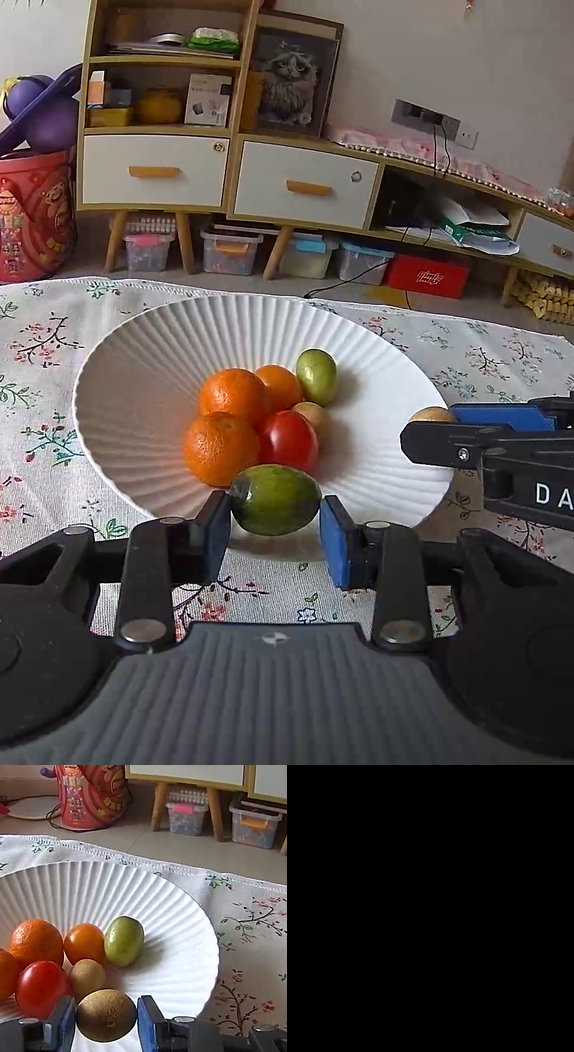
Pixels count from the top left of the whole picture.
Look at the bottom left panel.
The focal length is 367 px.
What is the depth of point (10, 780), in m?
1.58
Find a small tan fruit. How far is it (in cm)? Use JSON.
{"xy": [87, 976], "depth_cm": 22.7}
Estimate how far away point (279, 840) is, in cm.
106.1
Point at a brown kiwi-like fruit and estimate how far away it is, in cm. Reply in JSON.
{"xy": [106, 1014], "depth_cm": 12.6}
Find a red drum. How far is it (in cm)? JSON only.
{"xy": [89, 779], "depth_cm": 115.1}
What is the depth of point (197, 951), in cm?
22.9
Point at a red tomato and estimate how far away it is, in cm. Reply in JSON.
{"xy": [42, 990], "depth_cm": 21.1}
